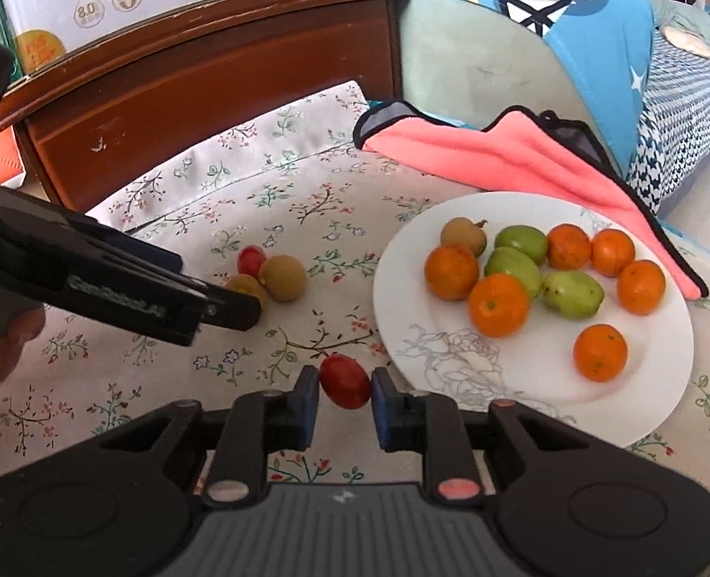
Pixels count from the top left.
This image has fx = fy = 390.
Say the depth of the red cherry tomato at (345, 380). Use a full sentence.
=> From the lens, the red cherry tomato at (345, 380) is about 13.1 cm away.
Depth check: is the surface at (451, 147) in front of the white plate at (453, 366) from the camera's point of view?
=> No.
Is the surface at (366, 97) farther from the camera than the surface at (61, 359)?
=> Yes.
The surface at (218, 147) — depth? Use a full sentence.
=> The surface at (218, 147) lies at roughly 36.1 cm from the camera.
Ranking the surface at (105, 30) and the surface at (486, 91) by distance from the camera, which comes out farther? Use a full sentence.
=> Depth comparison of the surface at (105, 30) and the surface at (486, 91): the farther is the surface at (486, 91).
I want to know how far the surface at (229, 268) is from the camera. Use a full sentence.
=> The z-distance from the camera to the surface at (229, 268) is 27.0 cm.
